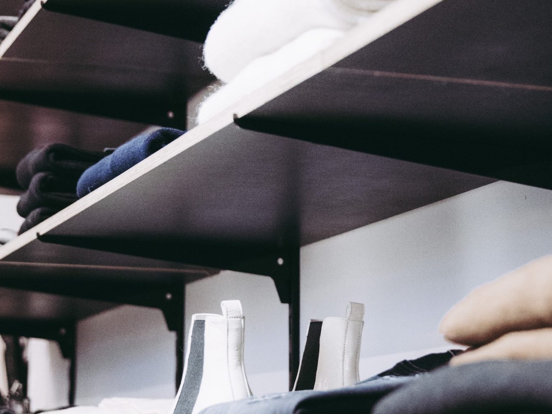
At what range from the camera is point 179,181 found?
4.08 feet

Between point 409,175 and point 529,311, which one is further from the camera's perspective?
point 409,175

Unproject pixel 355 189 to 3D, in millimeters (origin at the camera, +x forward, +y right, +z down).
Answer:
(1233, 93, -21)

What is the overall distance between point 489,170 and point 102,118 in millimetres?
1237

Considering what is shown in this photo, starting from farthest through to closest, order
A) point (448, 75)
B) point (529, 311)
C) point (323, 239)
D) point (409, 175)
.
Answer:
point (323, 239) → point (409, 175) → point (448, 75) → point (529, 311)

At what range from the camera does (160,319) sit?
2142mm

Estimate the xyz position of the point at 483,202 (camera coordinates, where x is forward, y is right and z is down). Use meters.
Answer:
(1.20, 0.24, -0.01)

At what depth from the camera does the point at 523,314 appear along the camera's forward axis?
66 centimetres

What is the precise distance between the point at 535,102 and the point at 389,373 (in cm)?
30

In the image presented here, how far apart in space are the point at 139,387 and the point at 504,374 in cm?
169

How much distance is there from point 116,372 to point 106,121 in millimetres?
567

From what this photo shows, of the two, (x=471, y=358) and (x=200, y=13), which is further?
(x=200, y=13)

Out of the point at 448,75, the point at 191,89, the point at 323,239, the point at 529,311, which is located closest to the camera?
the point at 529,311

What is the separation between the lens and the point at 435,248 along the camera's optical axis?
4.19 ft

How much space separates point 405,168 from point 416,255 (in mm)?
220

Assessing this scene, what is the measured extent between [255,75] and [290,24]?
0.08 meters

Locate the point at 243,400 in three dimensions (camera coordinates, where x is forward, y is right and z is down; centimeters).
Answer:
(95, -3, 17)

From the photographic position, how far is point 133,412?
1537 millimetres

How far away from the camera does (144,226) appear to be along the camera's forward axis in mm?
1551

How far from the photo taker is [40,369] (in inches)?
113

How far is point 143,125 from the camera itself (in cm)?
222

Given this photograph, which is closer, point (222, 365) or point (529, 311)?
point (529, 311)

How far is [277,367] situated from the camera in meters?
1.64
